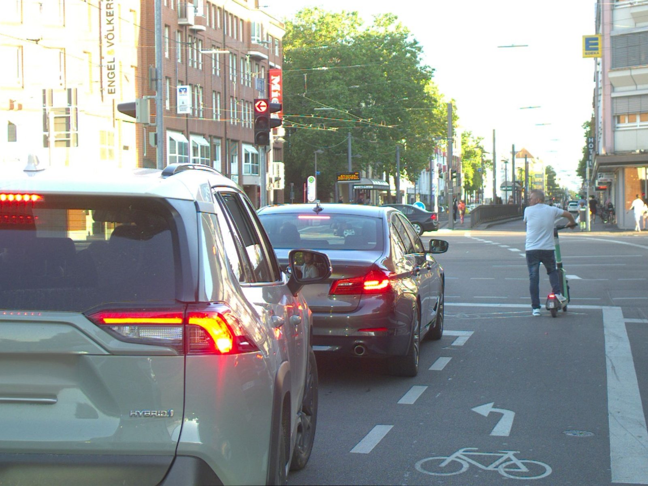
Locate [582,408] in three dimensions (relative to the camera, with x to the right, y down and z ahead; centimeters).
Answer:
(194, 124, 1048)

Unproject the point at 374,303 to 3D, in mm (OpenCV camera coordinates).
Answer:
(401, 472, 10997)

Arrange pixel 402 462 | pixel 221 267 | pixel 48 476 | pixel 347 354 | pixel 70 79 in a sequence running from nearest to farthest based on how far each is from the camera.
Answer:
pixel 48 476 < pixel 221 267 < pixel 402 462 < pixel 347 354 < pixel 70 79

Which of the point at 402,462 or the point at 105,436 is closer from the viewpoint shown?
the point at 105,436

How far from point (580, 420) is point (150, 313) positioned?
6.15 m

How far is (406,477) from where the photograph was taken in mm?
7838

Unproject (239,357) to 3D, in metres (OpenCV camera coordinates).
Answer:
(-0.27, 0.37, 4.47)

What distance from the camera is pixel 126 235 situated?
14.8ft

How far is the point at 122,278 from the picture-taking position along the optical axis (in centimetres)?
477

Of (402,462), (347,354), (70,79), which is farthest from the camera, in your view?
(70,79)

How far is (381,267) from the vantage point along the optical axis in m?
11.1

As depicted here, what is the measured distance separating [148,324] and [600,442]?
214 inches

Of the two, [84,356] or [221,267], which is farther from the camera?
[221,267]

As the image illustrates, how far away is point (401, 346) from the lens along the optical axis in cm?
1102

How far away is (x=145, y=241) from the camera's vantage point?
4.57 m

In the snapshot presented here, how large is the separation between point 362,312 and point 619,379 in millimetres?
2590

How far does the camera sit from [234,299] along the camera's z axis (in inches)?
181

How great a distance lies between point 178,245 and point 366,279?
21.4 feet

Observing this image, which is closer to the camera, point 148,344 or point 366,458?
point 148,344

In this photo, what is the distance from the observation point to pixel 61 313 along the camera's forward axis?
4.27 meters

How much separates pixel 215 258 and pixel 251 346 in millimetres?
333

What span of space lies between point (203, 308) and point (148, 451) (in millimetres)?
472

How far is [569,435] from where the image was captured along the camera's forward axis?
930 cm
